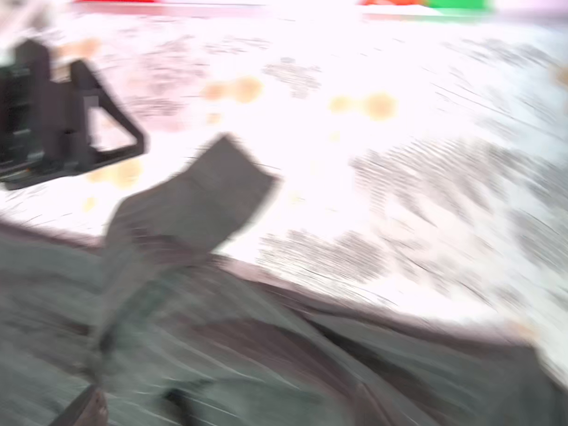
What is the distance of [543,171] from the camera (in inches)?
12.90

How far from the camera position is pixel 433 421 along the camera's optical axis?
0.248m

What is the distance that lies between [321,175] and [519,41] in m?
0.251

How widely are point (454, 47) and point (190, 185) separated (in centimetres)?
32.2

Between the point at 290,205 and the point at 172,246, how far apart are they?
126 millimetres

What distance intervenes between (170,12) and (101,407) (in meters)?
0.500

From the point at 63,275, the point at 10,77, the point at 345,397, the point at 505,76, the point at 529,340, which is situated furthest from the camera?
the point at 505,76

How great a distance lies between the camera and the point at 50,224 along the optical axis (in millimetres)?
324

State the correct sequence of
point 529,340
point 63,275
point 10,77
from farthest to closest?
point 63,275, point 529,340, point 10,77

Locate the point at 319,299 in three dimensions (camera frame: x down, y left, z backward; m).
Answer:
(0.074, -0.030, -0.289)

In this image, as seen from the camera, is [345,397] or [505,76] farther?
[505,76]

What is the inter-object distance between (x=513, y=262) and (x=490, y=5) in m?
0.292

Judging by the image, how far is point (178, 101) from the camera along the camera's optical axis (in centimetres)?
37.8

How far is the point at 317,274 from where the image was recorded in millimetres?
298

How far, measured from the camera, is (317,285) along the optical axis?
11.56 inches

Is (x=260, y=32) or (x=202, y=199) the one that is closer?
(x=202, y=199)

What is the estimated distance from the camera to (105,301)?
0.267m

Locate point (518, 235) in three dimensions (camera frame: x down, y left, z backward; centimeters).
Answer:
(1.9, -19.6, -30.7)

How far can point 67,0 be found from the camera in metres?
0.477

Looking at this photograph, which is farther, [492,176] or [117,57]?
[117,57]

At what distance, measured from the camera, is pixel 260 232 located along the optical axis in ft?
1.031

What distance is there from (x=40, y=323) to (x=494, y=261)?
1.410ft

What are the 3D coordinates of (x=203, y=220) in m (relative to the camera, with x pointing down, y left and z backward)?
(0.008, 0.087, -0.318)
